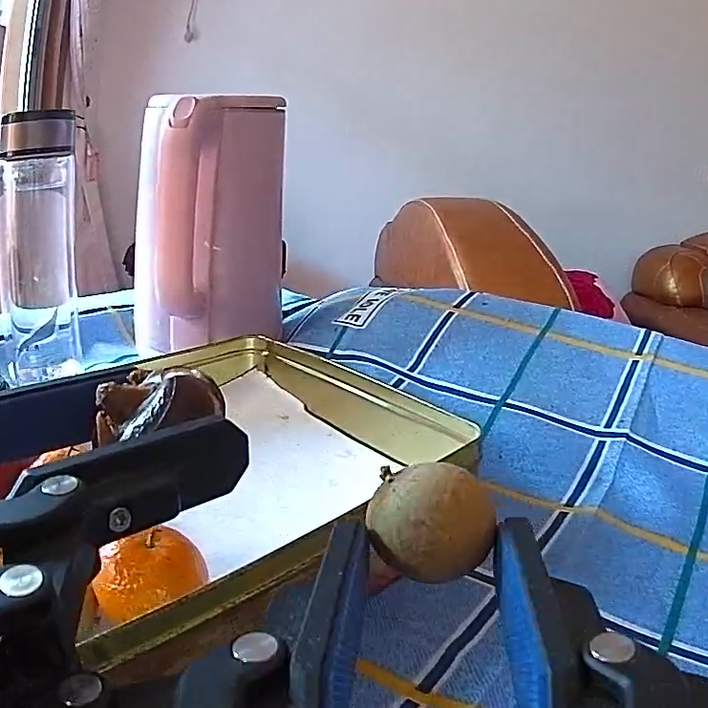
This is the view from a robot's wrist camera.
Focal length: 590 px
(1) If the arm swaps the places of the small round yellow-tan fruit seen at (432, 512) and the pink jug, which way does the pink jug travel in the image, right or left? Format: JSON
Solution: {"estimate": "right"}
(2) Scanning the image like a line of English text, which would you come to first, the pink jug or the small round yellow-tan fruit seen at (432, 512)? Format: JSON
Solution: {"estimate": "the pink jug"}
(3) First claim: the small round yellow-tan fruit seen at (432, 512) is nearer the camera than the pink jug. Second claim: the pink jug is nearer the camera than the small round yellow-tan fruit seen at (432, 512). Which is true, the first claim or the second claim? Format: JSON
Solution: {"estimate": "the first claim"}
